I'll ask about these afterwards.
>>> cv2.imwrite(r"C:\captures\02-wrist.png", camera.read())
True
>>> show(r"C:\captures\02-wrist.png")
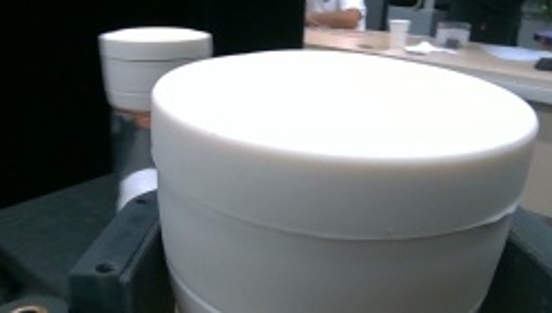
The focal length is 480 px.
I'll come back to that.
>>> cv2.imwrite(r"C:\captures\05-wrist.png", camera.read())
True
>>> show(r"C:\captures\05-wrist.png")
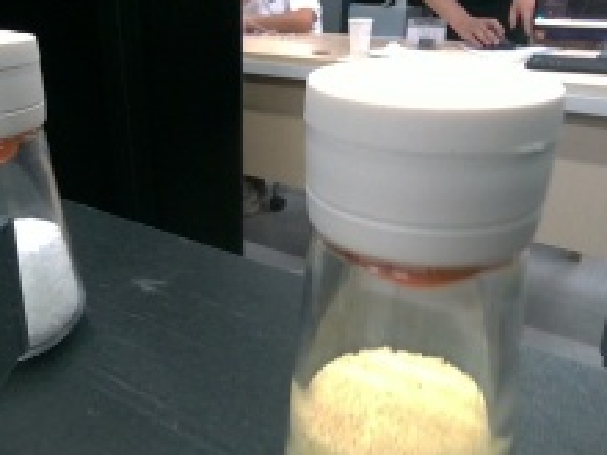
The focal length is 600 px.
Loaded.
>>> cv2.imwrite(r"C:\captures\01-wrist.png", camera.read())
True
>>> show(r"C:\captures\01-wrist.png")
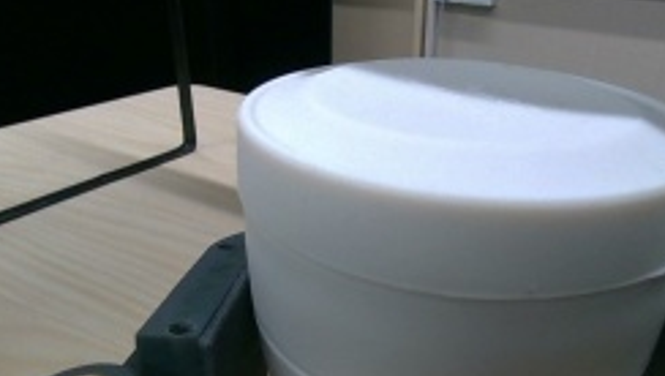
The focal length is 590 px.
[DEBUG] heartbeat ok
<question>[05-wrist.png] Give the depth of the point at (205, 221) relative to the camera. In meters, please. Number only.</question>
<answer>1.48</answer>
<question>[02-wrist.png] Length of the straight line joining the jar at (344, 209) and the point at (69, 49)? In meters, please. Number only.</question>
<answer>1.34</answer>
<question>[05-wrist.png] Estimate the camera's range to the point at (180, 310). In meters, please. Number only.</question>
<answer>0.31</answer>
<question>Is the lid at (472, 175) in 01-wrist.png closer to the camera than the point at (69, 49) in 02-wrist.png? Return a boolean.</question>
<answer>True</answer>
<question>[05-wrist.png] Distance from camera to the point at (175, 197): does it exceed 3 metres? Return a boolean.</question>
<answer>False</answer>
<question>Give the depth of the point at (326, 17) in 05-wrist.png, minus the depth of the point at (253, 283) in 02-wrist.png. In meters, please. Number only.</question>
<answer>2.48</answer>
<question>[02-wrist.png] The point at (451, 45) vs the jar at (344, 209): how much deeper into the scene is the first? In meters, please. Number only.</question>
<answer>1.80</answer>
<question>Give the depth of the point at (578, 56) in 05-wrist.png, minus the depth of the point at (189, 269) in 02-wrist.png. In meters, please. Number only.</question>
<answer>1.56</answer>
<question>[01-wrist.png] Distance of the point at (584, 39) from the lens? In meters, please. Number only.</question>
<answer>1.45</answer>
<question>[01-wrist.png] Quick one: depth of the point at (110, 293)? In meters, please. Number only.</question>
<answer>0.28</answer>
